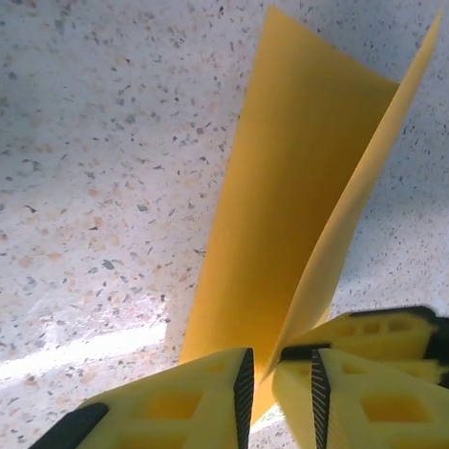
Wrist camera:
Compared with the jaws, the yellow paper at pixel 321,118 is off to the right.
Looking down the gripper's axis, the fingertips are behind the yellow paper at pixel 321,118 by 5 in.
